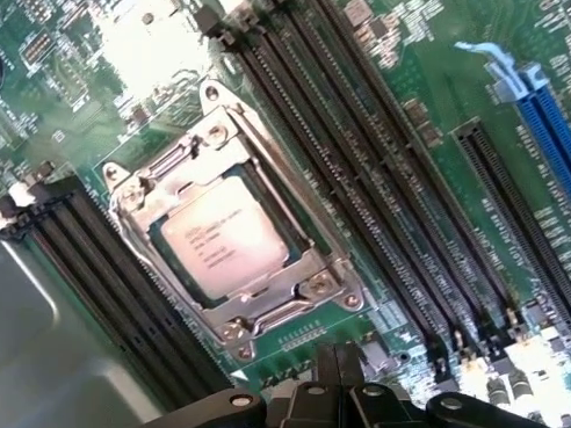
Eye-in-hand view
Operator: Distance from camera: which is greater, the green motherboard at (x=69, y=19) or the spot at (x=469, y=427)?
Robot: The green motherboard at (x=69, y=19).
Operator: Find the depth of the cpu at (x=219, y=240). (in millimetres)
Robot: 179 millimeters.
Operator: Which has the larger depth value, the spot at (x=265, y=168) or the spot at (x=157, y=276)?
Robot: The spot at (x=157, y=276).
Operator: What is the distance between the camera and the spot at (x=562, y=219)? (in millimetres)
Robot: 152 millimeters.
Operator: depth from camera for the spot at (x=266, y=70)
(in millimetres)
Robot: 162 millimeters.
